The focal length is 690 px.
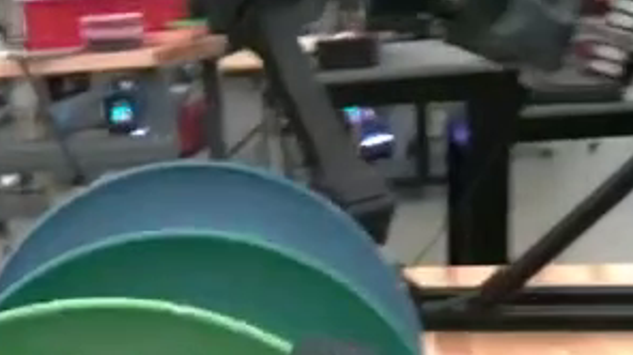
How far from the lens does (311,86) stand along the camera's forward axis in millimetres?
765

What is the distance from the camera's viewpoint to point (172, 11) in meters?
2.700

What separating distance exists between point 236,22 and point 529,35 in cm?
43.0

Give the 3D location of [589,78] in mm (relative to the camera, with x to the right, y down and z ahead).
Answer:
(176, -63, 474)

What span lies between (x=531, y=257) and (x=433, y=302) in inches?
4.52

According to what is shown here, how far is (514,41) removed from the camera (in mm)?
432

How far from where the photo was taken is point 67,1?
2462 millimetres

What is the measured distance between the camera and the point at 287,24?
78.0 cm

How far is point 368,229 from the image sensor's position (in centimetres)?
70.7

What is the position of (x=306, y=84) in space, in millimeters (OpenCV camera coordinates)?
(-12, -98, 764)

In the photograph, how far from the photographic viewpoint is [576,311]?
2.436ft

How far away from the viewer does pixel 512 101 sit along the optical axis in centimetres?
119.1

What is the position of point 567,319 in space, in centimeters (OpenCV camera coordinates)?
(26.5, 15.2, 73.9)

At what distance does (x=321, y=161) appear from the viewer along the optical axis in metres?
0.722
